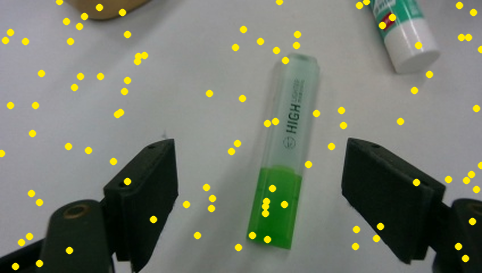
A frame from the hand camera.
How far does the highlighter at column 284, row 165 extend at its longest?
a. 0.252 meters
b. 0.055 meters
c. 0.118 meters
c

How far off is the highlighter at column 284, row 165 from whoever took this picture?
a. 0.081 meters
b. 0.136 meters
b

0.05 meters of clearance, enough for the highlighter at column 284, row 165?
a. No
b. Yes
b

